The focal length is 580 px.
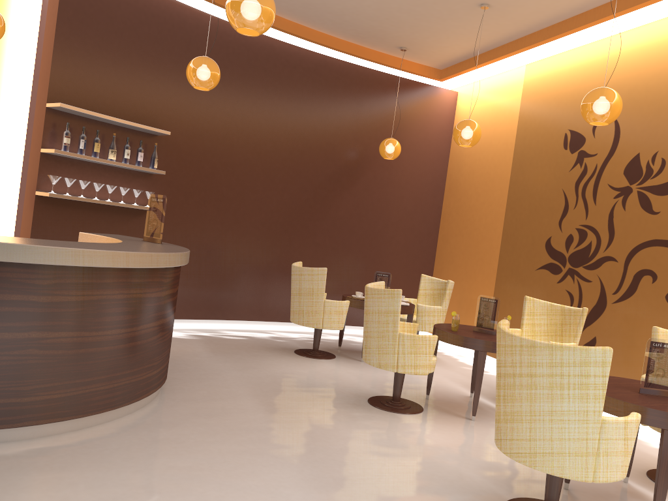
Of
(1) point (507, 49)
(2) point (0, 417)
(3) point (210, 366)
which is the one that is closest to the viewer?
(2) point (0, 417)

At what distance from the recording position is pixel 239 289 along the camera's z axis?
7.55 metres

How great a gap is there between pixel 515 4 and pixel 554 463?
489 centimetres

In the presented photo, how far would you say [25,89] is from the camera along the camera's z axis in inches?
246

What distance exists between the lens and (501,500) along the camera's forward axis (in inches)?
129

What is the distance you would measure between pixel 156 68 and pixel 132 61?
0.29 meters

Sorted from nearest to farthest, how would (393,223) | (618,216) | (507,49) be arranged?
1. (618,216)
2. (507,49)
3. (393,223)

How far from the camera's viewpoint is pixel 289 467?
3.35m

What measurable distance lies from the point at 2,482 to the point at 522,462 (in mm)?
2512

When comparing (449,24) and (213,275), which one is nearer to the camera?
(449,24)

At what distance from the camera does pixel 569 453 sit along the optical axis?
2771 millimetres

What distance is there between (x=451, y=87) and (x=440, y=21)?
89.0 inches

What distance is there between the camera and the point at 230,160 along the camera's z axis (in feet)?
24.0

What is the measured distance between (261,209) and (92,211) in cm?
217

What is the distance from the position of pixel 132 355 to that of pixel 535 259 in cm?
486

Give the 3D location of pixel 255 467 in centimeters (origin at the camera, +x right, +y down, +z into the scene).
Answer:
(-45, 123, 328)

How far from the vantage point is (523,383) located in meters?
2.89

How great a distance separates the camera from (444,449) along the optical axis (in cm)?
401

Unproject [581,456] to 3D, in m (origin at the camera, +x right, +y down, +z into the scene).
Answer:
(1.18, 0.98, 2.76)

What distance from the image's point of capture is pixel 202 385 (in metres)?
4.75

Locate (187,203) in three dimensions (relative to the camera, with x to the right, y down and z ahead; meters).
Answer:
(-1.77, -0.56, 7.00)

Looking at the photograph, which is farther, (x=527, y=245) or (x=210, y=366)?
(x=527, y=245)

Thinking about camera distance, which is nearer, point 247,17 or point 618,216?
point 247,17
